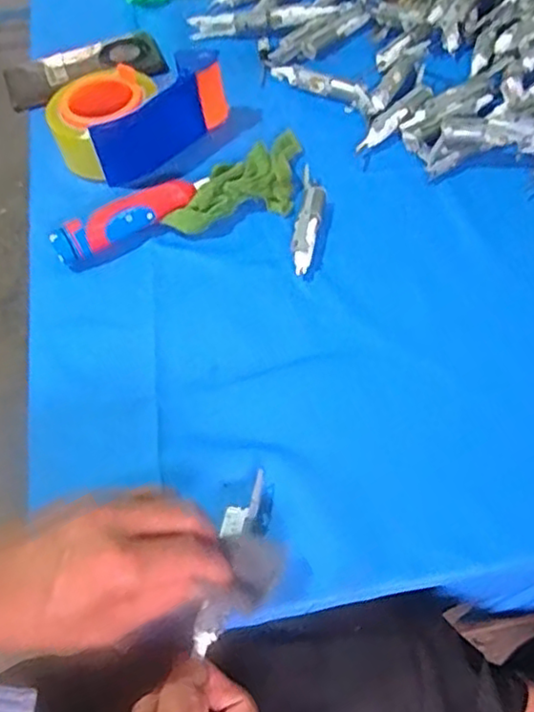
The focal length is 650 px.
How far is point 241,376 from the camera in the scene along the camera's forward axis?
0.487 metres

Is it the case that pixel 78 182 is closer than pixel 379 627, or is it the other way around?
pixel 379 627

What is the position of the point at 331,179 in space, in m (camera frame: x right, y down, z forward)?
(0.058, -0.154, 0.604)

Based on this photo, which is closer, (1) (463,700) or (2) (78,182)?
(1) (463,700)

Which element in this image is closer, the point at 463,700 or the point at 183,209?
the point at 463,700

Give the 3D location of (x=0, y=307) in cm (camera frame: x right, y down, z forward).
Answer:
(-56.6, -9.7, 141.0)

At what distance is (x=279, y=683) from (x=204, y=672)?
0.207 ft

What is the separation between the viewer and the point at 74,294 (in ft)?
1.834

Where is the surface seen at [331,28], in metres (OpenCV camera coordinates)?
(0.068, -0.335, 0.724)

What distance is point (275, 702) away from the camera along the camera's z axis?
38.1cm

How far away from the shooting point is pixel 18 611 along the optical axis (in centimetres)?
30.6

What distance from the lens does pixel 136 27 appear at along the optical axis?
797 mm

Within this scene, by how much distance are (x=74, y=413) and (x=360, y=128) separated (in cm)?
38.0

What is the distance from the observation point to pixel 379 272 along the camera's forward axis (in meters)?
0.553

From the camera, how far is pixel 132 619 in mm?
343

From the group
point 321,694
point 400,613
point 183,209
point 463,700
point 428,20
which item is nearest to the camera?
point 321,694

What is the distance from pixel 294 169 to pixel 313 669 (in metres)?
0.423

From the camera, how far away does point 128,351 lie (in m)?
0.517

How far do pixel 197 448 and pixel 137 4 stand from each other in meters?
0.597

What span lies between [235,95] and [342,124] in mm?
119

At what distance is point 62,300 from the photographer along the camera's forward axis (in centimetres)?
55.7

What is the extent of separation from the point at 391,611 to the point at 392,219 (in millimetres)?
331

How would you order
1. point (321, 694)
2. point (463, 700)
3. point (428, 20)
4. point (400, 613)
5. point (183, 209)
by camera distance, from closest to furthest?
point (321, 694)
point (400, 613)
point (463, 700)
point (183, 209)
point (428, 20)
